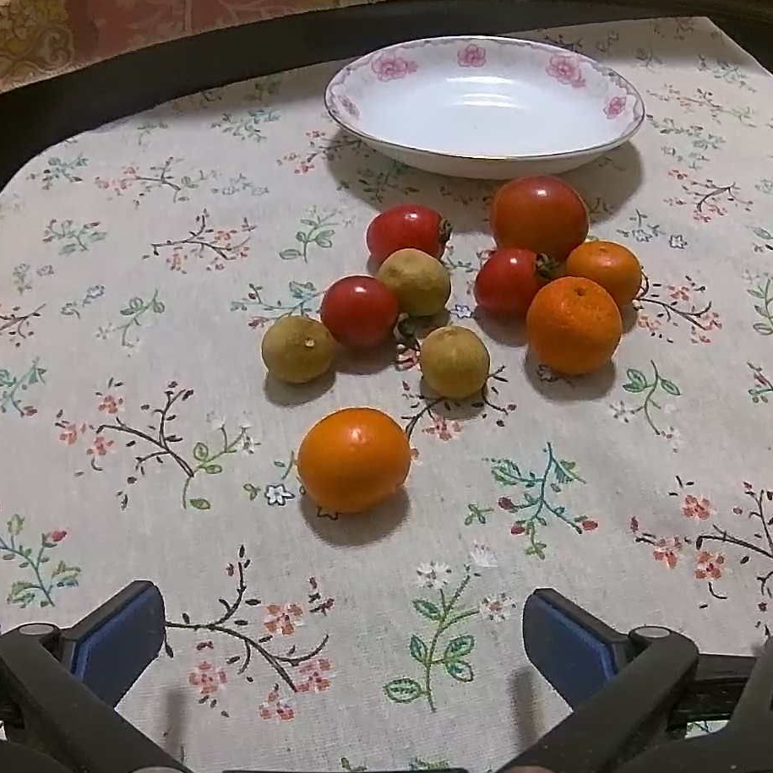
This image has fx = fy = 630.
Which of the two, the large tomato near <534, 212> or the smooth orange near <356, 453>, is further from the camera?
The large tomato.
Compared to 2 cm, is the smooth orange near <356, 453> wider?
Yes.
Need the closer of the white plate near <454, 106> and the floral cloth near <78, 422> to the camera.
The floral cloth.
